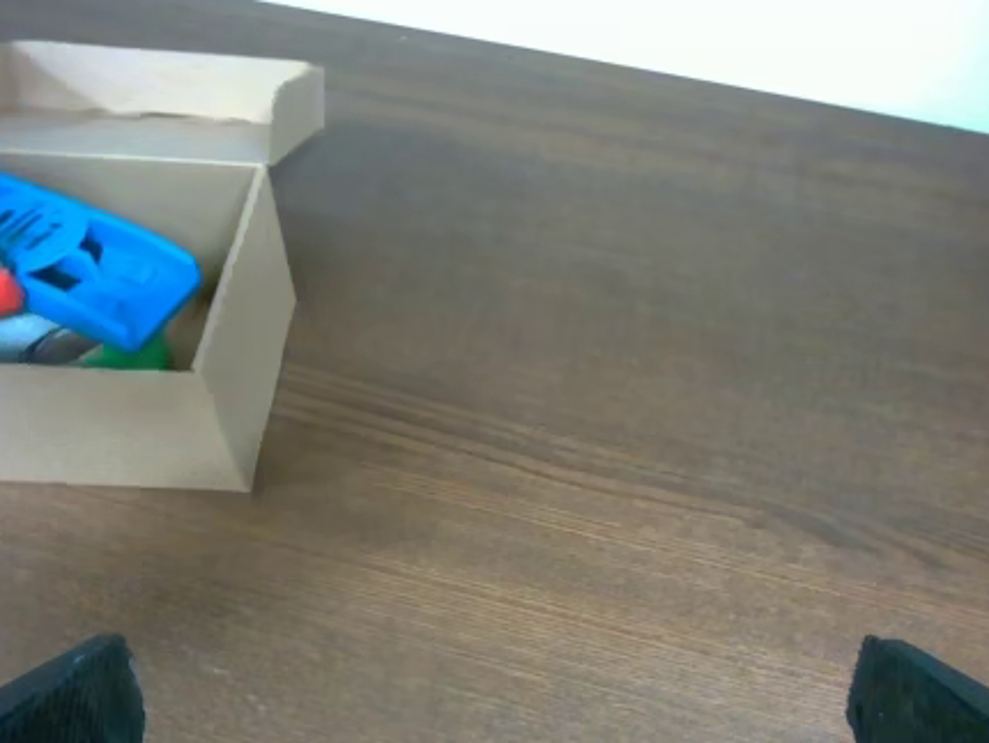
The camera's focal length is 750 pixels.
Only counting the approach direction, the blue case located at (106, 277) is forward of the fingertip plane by 25.8 centimeters.
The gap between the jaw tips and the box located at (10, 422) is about 31.2 centimeters.
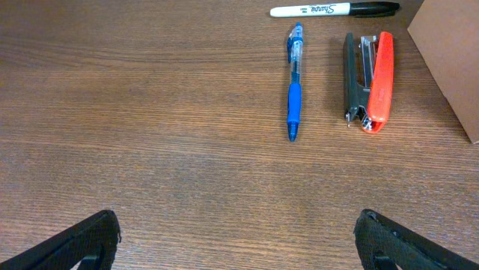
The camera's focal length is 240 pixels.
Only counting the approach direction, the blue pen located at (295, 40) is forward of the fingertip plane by 19.8 centimeters.
